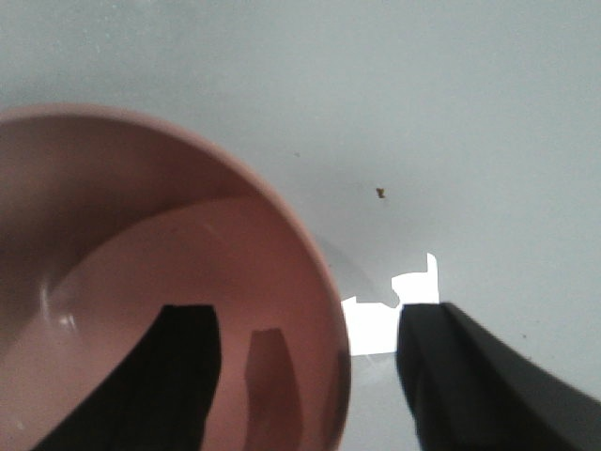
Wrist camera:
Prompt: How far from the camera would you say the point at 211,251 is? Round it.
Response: 16cm.

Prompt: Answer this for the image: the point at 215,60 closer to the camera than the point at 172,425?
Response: No.

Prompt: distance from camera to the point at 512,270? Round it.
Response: 18cm.

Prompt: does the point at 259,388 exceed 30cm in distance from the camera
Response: No.

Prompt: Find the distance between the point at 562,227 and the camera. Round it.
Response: 18cm.

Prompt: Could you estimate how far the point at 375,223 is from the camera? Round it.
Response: 17cm.

